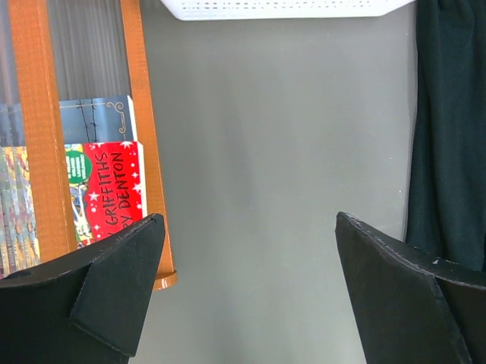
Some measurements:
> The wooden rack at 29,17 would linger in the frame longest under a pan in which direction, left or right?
Left.
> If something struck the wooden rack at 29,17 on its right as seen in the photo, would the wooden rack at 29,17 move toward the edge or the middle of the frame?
The edge.
